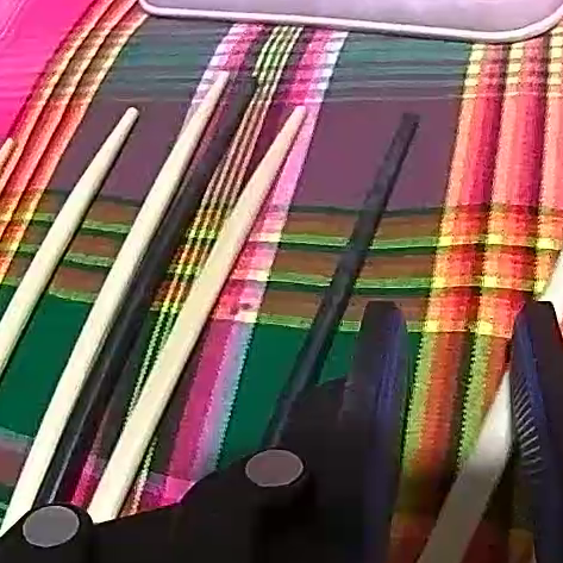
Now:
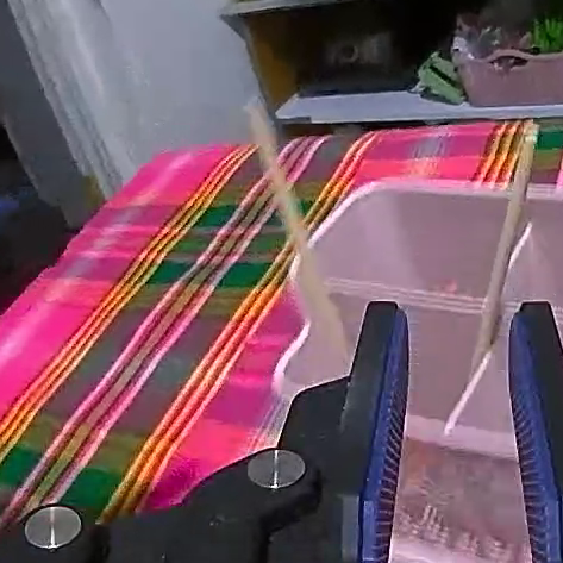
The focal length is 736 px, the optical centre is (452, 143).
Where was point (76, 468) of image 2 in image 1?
out of view
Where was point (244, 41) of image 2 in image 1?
out of view
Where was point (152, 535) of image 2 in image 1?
on the gripper
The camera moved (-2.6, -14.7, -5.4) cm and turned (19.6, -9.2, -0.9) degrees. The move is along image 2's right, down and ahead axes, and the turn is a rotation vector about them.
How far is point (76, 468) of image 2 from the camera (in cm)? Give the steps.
In image 1: out of view, so can't triangulate
Depth by eye ≈ 36.5 cm
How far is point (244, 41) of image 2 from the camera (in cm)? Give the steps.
In image 1: out of view, so can't triangulate
Depth by eye ≈ 142.3 cm
